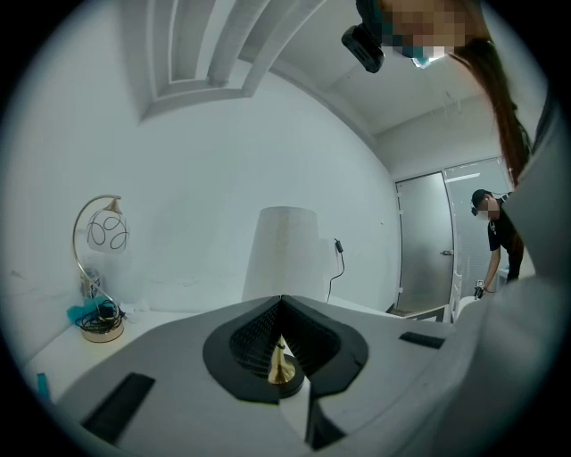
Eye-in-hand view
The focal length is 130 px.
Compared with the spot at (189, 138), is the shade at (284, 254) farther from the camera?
no
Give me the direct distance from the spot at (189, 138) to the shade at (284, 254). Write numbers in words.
twenty-eight inches
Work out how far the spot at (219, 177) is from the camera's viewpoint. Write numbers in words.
twenty-two inches
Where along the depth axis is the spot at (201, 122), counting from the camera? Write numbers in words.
twenty inches
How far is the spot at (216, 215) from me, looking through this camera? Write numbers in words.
twenty-two inches
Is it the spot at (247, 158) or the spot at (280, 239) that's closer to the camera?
the spot at (280, 239)
